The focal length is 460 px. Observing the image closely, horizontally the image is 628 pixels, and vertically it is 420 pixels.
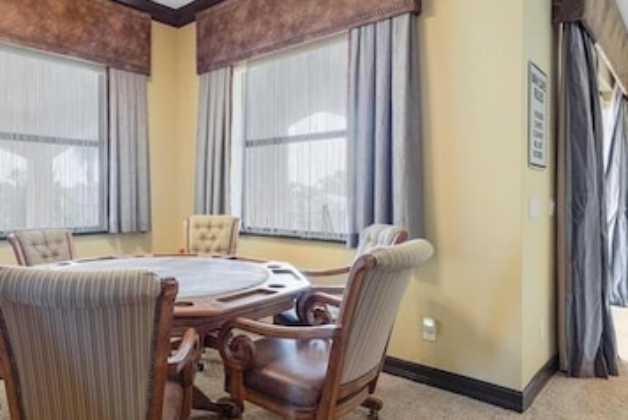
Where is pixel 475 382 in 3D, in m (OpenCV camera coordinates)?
(0.87, 0.98, 2.91)

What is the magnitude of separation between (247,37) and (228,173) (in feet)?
3.85

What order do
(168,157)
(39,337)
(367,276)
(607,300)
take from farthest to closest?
(168,157)
(607,300)
(367,276)
(39,337)

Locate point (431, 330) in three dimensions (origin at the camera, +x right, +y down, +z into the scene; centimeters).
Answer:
(67, 74, 307)

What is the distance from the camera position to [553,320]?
11.0ft

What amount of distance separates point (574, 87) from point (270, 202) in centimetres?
220

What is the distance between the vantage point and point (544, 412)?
9.23 ft

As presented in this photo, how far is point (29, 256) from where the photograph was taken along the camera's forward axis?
2.58 meters

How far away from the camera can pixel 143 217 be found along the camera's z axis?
3989 millimetres

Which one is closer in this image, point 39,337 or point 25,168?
point 39,337

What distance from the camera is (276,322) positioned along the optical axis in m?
2.65

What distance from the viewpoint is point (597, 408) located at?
9.62 ft

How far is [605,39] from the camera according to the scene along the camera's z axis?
4132mm

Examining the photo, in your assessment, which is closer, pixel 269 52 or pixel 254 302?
pixel 254 302

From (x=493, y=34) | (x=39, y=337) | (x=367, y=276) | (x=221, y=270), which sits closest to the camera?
(x=39, y=337)

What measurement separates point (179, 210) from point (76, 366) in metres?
3.44

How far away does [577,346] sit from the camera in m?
3.35

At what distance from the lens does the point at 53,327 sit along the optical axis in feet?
3.38

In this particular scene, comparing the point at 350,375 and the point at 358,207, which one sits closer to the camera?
the point at 350,375

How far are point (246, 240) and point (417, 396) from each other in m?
1.84

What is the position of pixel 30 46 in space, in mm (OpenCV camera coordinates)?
(-2183, -1264, 3130)

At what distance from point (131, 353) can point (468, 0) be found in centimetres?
276

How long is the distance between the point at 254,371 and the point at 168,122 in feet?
10.7
